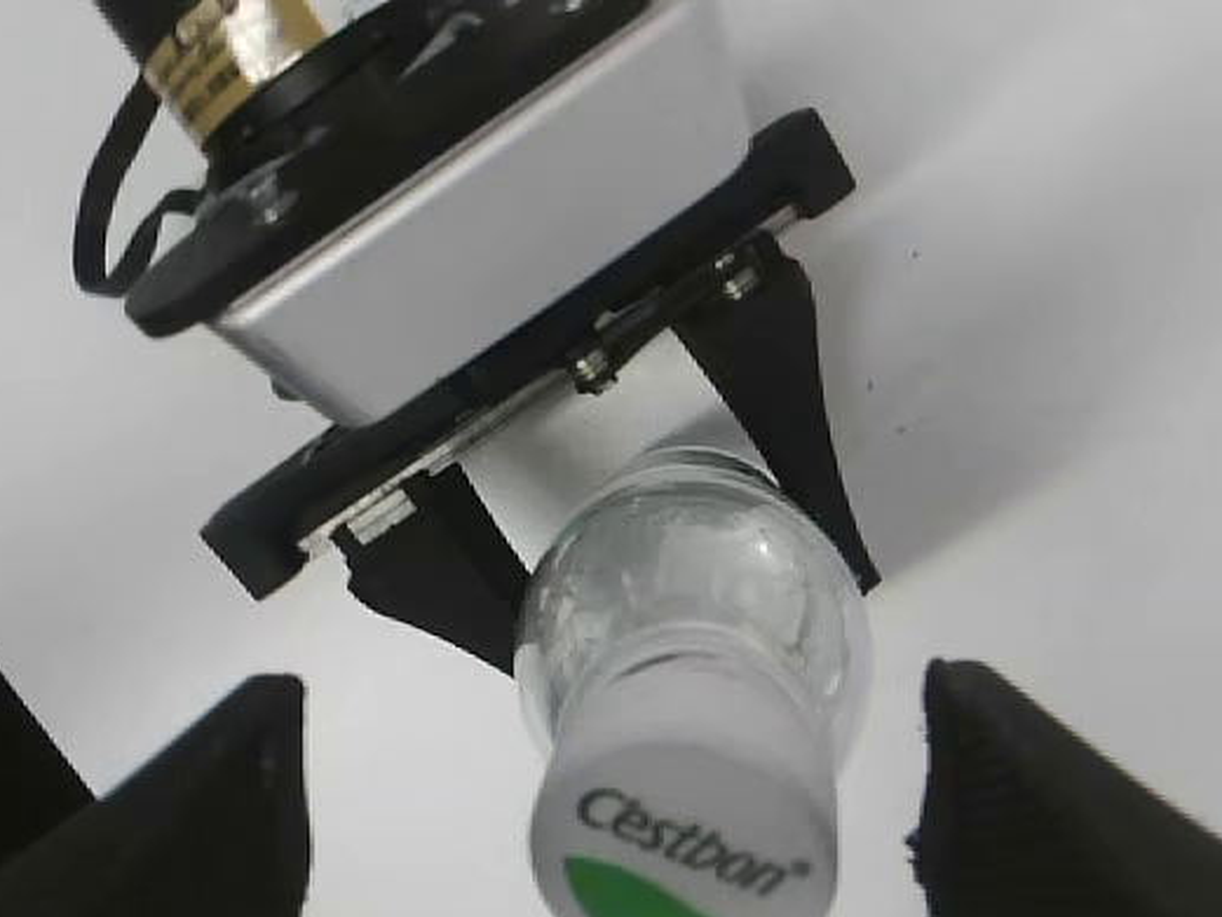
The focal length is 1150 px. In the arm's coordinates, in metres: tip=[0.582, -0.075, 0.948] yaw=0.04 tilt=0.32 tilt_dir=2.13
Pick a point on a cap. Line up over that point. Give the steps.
Cap: pixel (679, 880)
Going straight down, the gripper lands at: (616, 760)
Gap right in the image ≈ 0.007 m
Gap up in the image ≈ -0.009 m
Image right, in the arm's axes = (cos(yaw), sin(yaw)) = (cos(0.04), sin(0.04)) = (0.999, 0.040)
Image up, in the arm's axes = (-sin(yaw), cos(yaw)) = (-0.040, 0.999)
Move = gap right × image right + gap up × image up = 0.007 × (0.999, 0.040) + (-0.009) × (-0.040, 0.999) = (0.007, -0.009) m
Target = tip + move = (0.582, -0.075) + (0.007, -0.009) = (0.589, -0.084) m
Length of the move = √(0.007² + (-0.009)²) = 0.011 m
Already lined up (within 0.02 m)? 0.011 < 0.02, so yes
